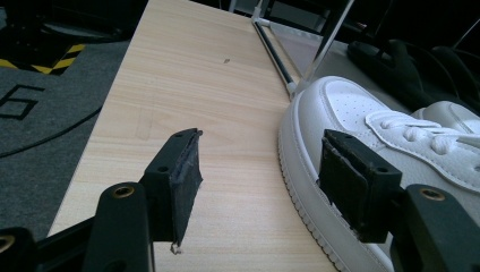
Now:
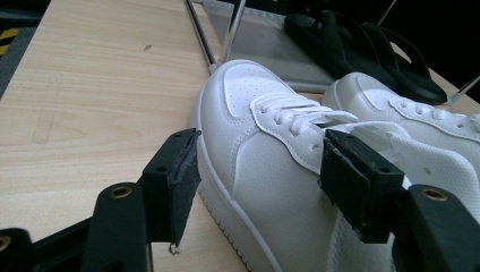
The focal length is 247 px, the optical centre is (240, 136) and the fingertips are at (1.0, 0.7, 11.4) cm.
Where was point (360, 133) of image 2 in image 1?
out of view
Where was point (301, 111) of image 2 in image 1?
[429, 131]
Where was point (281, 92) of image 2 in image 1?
[390, 111]
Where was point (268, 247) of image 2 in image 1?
out of view
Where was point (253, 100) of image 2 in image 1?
[366, 115]
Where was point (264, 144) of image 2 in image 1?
[395, 161]
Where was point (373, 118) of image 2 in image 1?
out of view
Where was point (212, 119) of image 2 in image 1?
[319, 131]
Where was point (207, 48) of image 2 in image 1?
[282, 67]
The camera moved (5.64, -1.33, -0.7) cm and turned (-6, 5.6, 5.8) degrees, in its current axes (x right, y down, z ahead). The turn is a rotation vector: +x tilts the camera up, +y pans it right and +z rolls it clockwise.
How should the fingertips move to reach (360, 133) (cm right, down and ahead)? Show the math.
Match in image 1: out of view, so can't triangulate
Depth ≈ 13.8 cm
Right of the camera = (x - centre x) * depth / focal length = (360 - 240) * 13.8 / 247 = 6.7 cm
Down from the camera = (y - centre y) * depth / focal length = (133 - 136) * 13.8 / 247 = -0.2 cm
From the fingertips = (right, down, depth) - fingertips = (6.7, -0.2, 13.8) - (1.0, 0.7, 11.4) = (5.7, -0.9, 2.4) cm
Between the fingers? no
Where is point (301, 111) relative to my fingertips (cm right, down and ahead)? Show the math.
Match in image 1: (429, 131)
Lens distortion: small
Without the rotation = (429, 131) rotated by (6, -5.6, -5.8) degrees = (392, 89)
Disparity in x = 392 - 301 = 91 px
Pixels from centre = 392 - 240 = 152 px
Depth = (focal length * move right - pixels from centre * move ahead) / disparity = (247 * 5.64 - 152 * (-0.7)) / 91 = (1393.08 - (-106.4)) / 91 = 1499.48 / 91 = 16.5 cm
Right of the camera = (x - centre x) * depth / focal length = (301 - 240) * 16.5 / 247 = 4.1 cm
Down from the camera = (y - centre y) * depth / focal length = (111 - 136) * 16.5 / 247 = -1.7 cm
From the fingertips = (right, down, depth) - fingertips = (4.1, -1.7, 16.5) - (1.0, 0.7, 11.4) = (3.1, -2.4, 5.1) cm
Between the fingers? no
